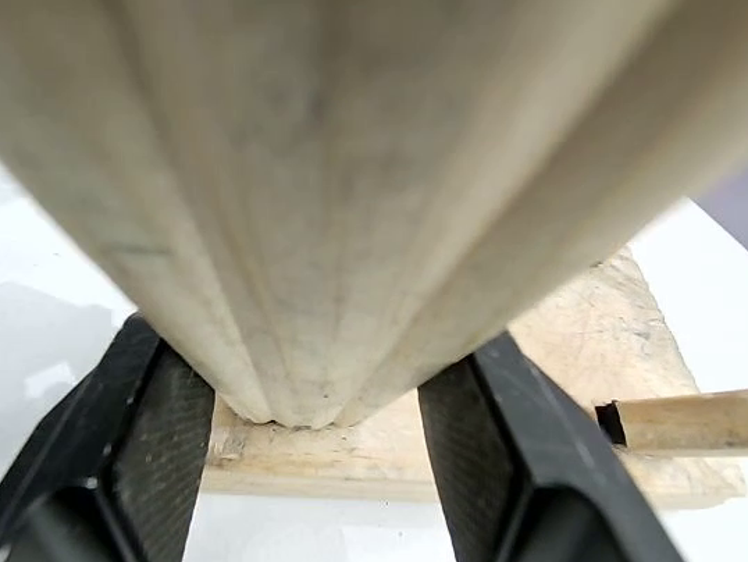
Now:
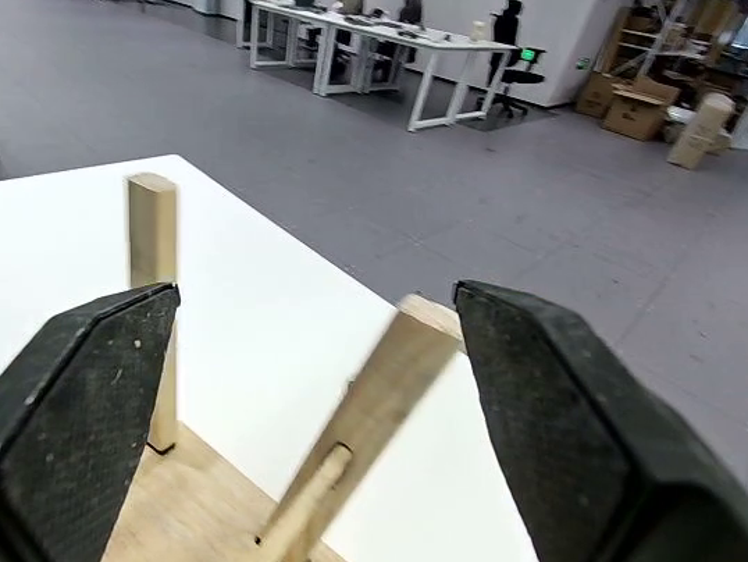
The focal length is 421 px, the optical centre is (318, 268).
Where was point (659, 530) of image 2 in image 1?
on the gripper
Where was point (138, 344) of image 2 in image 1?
on the gripper
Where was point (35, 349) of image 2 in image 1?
on the gripper
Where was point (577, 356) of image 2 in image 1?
on the gripper
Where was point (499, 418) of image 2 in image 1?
on the gripper
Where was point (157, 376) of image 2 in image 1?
on the gripper
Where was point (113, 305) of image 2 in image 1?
on the gripper
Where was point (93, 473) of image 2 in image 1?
on the gripper
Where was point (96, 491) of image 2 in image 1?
on the gripper
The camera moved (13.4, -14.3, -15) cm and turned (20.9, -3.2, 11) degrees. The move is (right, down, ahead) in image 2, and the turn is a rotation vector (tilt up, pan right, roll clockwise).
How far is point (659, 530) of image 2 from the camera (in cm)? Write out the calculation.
Same point in image 1: it moves with the camera, so can't triangulate
Depth by eye ≈ 4.7 cm
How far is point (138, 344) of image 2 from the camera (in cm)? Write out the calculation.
Same point in image 1: it moves with the camera, so can't triangulate
Depth by eye ≈ 8.2 cm
